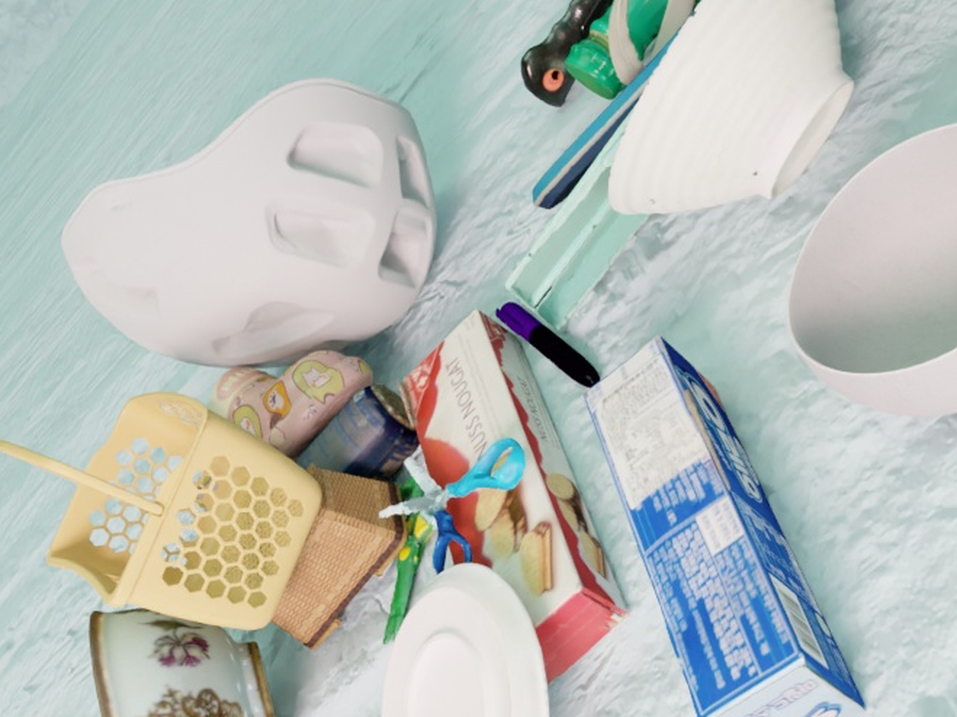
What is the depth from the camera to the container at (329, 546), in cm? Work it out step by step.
Edge pixels: (355, 475), (313, 648)
Actual size across the view ≈ 11.4 cm
Size in pixels = √((355 - 313)² + (648 - 475)²) = 178 px
Focal length ≈ 1330 px
Depth = focal length · actual size / size in pixels = 1330 · 11.4 / 178 = 85.2 cm
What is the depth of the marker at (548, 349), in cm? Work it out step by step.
Edge pixels: (501, 305), (598, 383)
Actual size across the view ≈ 7.8 cm
Size in pixels = √((598 - 501)² + (383 - 305)²) = 124 px
Depth = focal length · actual size / size in pixels = 1330 · 7.8 / 124 = 83.7 cm
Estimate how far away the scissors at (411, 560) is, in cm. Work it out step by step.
Edge pixels: (407, 476), (390, 642)
Actual size across the view ≈ 10.4 cm
Size in pixels = √((407 - 390)² + (642 - 476)²) = 167 px
Depth = focal length · actual size / size in pixels = 1330 · 10.4 / 167 = 82.8 cm
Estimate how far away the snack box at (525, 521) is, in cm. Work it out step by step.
Edge pixels: (445, 337), (575, 663)
Actual size across the view ≈ 20.5 cm
Size in pixels = √((575 - 445)² + (663 - 337)²) = 351 px
Depth = focal length · actual size / size in pixels = 1330 · 20.5 / 351 = 77.7 cm
